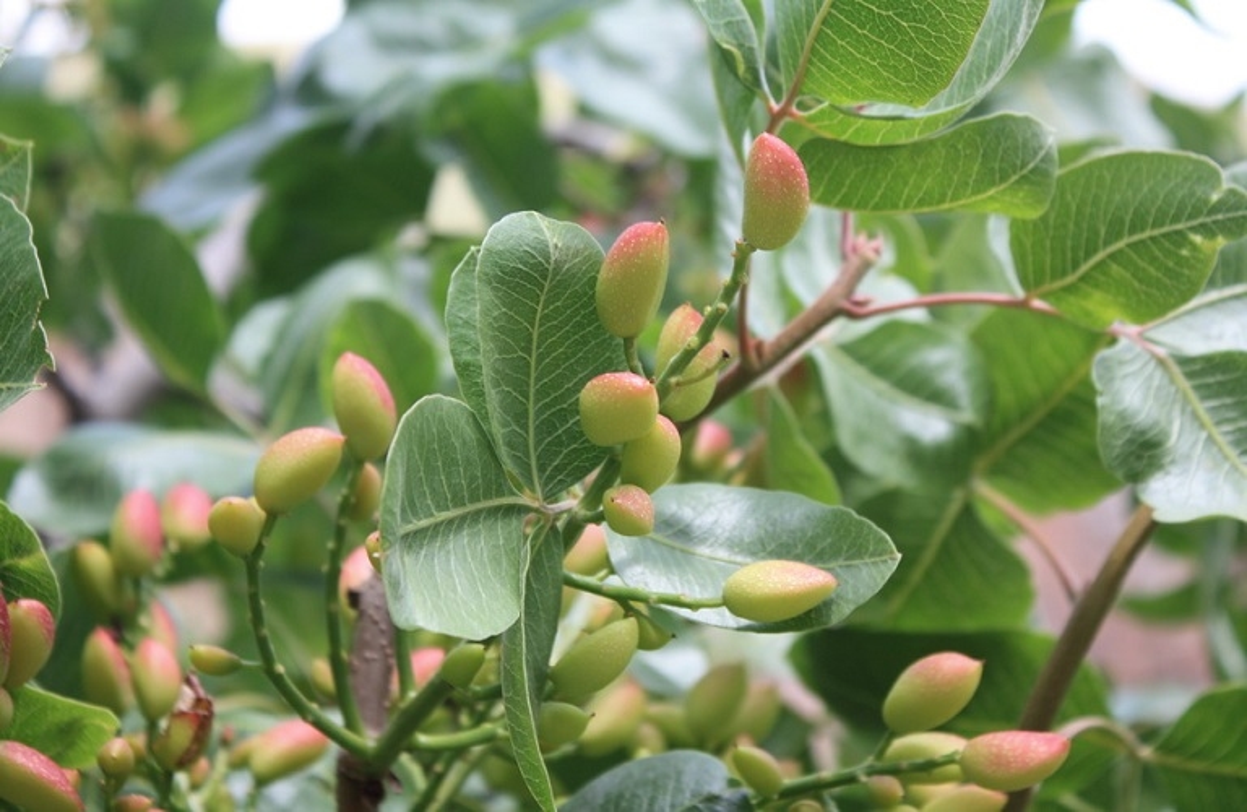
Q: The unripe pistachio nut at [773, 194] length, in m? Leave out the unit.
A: 0.020
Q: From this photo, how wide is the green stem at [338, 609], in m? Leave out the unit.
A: 0.003
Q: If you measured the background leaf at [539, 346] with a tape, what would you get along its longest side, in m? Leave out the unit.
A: 0.051
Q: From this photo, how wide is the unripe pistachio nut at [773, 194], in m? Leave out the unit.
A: 0.011
